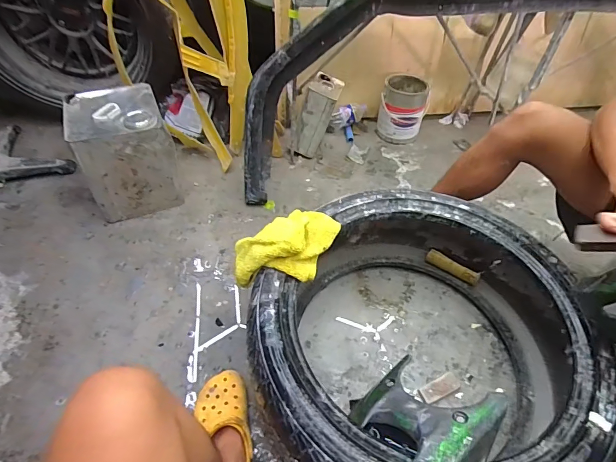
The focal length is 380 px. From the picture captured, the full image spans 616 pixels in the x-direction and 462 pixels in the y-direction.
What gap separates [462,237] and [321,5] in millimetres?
752

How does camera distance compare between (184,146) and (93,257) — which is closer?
(93,257)

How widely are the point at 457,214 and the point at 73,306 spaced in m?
0.98

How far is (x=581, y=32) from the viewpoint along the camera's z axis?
147.3 cm

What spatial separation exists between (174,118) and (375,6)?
2.751 feet

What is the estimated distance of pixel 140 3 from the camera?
1.22 m

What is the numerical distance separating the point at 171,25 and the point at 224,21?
0.666 ft

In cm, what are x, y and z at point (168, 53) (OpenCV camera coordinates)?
(-50.8, -64.6, 137.6)

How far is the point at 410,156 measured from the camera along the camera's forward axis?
4.702ft

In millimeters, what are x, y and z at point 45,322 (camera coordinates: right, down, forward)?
(-650, 226, 934)

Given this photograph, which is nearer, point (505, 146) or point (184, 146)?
point (505, 146)

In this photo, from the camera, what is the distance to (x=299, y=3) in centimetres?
104.1

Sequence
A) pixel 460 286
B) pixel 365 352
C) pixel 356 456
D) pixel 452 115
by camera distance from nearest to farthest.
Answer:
pixel 356 456
pixel 365 352
pixel 460 286
pixel 452 115

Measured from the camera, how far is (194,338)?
914mm

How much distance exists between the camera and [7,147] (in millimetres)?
1360

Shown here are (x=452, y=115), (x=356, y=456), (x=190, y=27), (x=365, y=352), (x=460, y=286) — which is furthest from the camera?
(x=452, y=115)

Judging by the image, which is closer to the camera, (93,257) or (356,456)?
(356,456)

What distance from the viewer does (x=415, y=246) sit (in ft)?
3.60

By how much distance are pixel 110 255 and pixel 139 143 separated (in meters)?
0.34

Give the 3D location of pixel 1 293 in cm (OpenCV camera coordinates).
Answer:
(-81.3, 16.6, 100.3)

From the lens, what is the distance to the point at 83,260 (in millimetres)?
1081

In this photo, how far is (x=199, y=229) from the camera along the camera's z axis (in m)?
1.16

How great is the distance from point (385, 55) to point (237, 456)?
1370 mm
